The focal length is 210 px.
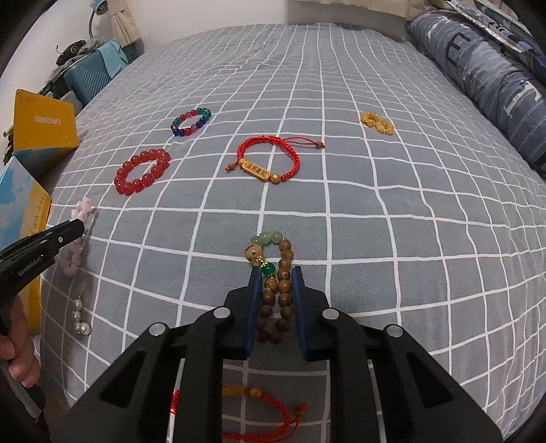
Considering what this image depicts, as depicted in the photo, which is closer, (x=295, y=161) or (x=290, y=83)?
(x=295, y=161)

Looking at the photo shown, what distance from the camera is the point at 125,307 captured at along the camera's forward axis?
0.12 m

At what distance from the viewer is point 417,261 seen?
132 mm

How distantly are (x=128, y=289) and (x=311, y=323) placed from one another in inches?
5.82

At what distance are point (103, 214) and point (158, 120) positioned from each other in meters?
0.19

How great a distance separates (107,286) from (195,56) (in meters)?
0.81

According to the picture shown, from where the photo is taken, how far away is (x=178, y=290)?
0.13 metres

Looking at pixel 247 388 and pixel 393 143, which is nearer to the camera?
pixel 247 388

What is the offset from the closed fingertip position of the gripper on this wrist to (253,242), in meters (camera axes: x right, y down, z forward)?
(-0.018, -0.022, 0.014)

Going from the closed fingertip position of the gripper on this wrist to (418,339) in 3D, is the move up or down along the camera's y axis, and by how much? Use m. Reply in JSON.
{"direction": "down", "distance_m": 0.044}

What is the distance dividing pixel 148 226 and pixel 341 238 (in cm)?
16.1

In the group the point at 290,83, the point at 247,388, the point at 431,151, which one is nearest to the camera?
the point at 247,388

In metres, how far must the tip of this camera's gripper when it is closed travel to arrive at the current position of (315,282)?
0.02

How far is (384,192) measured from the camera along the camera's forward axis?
16.8 centimetres

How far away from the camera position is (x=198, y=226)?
0.16m

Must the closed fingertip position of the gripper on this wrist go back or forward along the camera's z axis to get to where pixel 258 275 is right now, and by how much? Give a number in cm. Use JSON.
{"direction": "back", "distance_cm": 2.5}

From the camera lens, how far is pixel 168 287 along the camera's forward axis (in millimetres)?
133

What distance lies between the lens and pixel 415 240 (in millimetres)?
141

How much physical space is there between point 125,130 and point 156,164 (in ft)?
0.62

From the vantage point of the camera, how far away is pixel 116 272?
0.457ft

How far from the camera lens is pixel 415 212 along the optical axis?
15.5cm

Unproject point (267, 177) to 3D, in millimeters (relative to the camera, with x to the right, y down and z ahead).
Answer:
(-9, -37, 173)

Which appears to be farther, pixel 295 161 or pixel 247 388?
pixel 295 161

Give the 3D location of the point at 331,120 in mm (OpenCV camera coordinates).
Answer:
(66, -128, 238)

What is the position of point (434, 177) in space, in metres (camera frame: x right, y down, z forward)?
(0.167, -0.047, 0.176)

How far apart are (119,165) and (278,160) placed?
0.719 feet

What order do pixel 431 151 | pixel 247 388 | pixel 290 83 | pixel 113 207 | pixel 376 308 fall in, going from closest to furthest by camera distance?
pixel 247 388 → pixel 376 308 → pixel 113 207 → pixel 431 151 → pixel 290 83
